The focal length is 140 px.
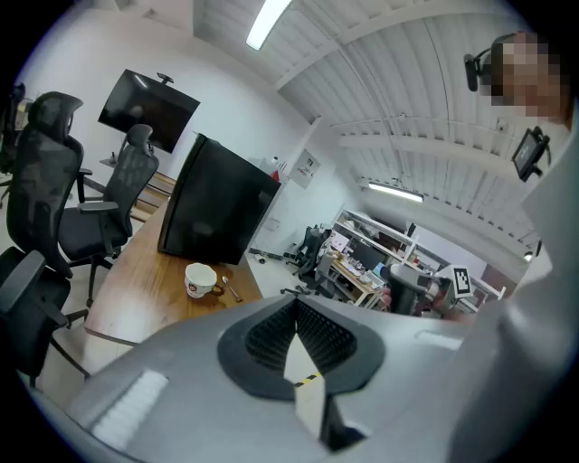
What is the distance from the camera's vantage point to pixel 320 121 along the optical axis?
207.5 cm

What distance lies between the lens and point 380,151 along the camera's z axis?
2066 millimetres

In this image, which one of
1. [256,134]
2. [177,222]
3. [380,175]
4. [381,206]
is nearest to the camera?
[177,222]

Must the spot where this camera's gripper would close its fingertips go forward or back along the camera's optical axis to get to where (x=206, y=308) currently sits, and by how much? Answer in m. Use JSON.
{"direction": "forward", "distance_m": 0.256}

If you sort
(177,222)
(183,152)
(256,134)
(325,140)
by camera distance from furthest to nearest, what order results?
(325,140) > (256,134) > (183,152) > (177,222)

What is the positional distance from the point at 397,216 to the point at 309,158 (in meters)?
2.98

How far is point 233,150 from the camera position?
176.0cm

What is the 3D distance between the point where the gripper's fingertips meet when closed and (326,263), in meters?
1.63

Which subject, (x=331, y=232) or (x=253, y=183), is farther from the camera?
(x=331, y=232)

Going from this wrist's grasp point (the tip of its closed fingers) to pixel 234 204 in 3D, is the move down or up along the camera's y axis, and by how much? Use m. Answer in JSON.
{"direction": "up", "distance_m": 0.154}

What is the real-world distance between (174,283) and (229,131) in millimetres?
2082

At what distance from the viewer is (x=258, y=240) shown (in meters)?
2.41

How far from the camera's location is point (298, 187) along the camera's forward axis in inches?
94.81

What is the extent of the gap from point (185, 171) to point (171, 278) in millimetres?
373

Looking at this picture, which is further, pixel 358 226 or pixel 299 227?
pixel 358 226

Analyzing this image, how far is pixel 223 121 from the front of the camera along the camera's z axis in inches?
59.18

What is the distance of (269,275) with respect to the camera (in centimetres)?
214.2

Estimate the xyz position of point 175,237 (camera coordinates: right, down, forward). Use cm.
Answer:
(-45.3, 2.9, 44.2)

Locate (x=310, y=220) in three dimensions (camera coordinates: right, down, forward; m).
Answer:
(0.410, -0.211, 2.923)

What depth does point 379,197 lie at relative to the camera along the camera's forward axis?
3.42 meters

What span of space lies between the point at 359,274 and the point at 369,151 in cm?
233.6

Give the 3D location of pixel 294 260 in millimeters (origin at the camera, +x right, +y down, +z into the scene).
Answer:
(63, 718, 3109)

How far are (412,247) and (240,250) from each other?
2.91 m

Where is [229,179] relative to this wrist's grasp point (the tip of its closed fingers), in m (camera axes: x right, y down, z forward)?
(-0.239, -0.241, 0.355)

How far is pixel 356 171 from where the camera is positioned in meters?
3.23

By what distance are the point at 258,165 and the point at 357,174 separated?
9.298 ft

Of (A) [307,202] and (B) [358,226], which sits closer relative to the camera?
(A) [307,202]
